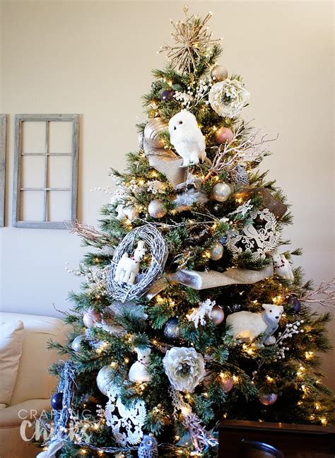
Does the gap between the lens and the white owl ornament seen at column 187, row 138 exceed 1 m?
yep
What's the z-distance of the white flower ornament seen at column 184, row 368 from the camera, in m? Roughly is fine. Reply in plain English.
About 2.3 m.
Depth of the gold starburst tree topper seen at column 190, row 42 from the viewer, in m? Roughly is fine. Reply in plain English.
Depth: 2.8 m.
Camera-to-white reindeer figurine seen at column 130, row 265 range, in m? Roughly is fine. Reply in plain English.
The camera is 2.5 m from the white reindeer figurine seen at column 130, row 265.
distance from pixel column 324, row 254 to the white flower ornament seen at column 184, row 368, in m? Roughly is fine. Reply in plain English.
About 1.6 m.
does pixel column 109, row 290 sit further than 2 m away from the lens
yep
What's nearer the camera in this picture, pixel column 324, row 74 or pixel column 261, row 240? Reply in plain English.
That would be pixel column 261, row 240.
